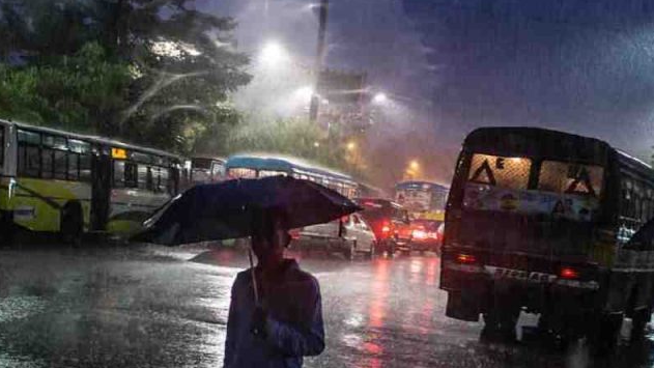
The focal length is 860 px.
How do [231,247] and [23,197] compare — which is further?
[231,247]

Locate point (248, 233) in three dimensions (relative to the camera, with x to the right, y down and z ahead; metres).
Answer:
(-0.38, 0.24, 4.19)

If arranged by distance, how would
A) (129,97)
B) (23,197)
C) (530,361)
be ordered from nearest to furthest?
(530,361), (23,197), (129,97)

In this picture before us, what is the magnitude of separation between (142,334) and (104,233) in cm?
1932

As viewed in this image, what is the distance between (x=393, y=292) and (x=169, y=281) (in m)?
4.95

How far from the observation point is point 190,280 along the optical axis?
1744 centimetres

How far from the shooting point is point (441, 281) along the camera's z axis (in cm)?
1318

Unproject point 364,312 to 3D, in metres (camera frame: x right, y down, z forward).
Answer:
(0.64, 2.22, 14.79)

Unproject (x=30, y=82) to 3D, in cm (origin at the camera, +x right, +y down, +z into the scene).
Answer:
(-1044, -357, 3060)

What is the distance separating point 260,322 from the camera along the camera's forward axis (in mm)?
3704

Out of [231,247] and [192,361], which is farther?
[231,247]

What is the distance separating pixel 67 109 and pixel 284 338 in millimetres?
30198

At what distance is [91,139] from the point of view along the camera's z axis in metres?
26.0

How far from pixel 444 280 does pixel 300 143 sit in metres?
46.0

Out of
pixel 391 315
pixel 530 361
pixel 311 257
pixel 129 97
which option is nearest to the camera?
pixel 530 361

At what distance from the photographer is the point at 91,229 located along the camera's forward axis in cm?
2631

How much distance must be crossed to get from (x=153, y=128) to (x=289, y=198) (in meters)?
33.7

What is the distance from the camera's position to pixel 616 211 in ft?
41.9

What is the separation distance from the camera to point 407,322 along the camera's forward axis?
46.2ft

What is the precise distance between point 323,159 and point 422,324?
153ft

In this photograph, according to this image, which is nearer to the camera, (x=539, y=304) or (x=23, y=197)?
(x=539, y=304)

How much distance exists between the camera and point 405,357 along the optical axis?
10702mm

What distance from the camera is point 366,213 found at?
1319 inches
